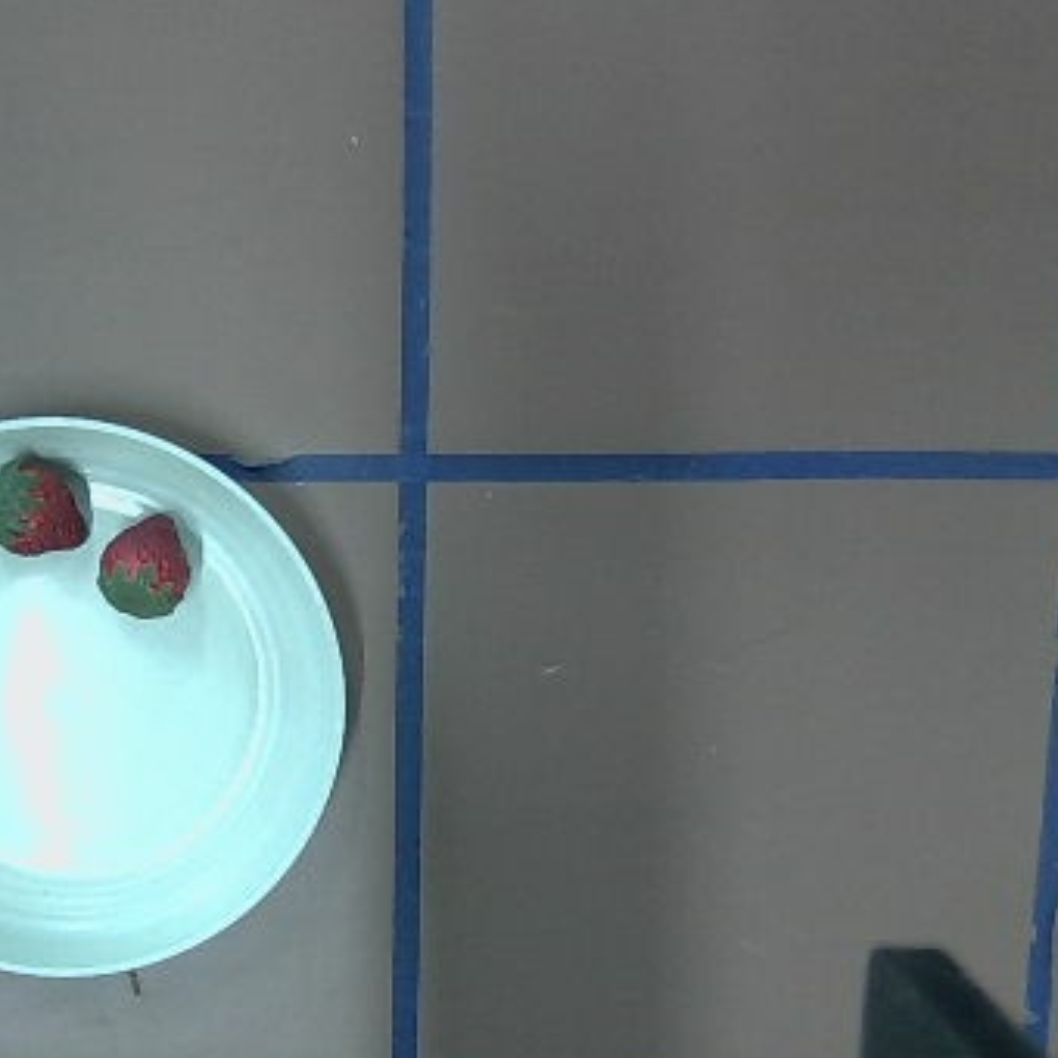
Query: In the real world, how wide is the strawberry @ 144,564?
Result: 1.2 inches
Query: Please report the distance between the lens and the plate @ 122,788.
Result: 20.8 inches
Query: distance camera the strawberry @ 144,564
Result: 19.4 inches
